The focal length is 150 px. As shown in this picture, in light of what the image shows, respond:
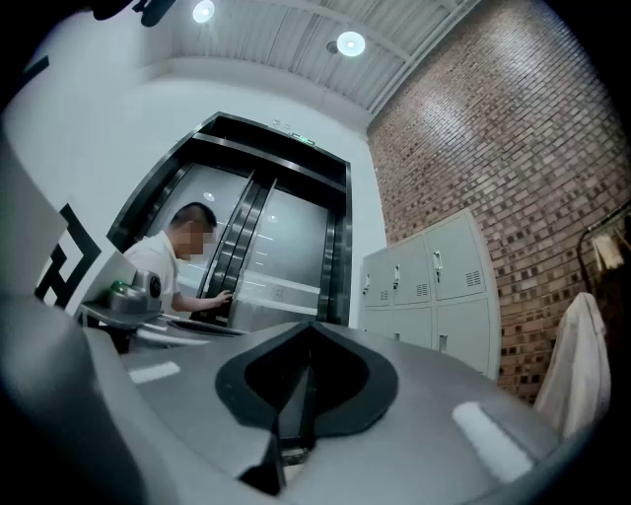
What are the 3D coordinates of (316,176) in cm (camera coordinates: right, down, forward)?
(1.7, -79.9, 150.2)

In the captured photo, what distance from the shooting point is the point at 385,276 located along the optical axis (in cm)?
102.3

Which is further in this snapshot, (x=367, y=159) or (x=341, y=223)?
(x=367, y=159)

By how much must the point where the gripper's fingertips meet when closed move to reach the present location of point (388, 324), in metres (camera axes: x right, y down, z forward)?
(0.484, 0.432, 0.741)

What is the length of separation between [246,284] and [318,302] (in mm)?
613

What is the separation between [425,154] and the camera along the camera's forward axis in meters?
1.324

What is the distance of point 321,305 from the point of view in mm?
1241

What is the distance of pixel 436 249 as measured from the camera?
715mm

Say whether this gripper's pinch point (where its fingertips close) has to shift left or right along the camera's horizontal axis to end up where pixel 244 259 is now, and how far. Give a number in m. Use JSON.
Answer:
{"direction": "left", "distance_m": 0.564}

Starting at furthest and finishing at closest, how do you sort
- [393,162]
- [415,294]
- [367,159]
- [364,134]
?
[364,134] → [367,159] → [393,162] → [415,294]

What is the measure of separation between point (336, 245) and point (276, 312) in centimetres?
83.2

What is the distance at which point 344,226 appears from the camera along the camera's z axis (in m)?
1.429

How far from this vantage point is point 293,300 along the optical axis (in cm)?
117.6

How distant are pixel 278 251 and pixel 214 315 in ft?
2.337

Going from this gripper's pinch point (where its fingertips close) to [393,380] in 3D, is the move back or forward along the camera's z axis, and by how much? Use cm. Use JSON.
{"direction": "back", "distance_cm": 6.4}

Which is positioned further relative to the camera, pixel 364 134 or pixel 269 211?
pixel 364 134

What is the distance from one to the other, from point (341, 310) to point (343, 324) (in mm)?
106

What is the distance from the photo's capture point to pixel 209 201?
112.7cm

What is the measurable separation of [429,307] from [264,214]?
1445mm

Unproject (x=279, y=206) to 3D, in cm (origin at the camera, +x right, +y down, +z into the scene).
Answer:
(-36.2, -44.1, 144.6)

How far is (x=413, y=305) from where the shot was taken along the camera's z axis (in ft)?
2.441

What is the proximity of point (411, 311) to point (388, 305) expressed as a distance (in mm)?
178

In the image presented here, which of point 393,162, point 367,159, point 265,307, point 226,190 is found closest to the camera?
point 265,307

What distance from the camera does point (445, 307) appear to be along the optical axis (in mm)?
574

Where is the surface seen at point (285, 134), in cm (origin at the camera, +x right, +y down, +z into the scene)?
(-36.4, -140.9, 152.6)

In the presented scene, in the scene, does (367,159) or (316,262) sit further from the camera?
(367,159)

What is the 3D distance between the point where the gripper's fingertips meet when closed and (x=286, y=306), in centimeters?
112.9
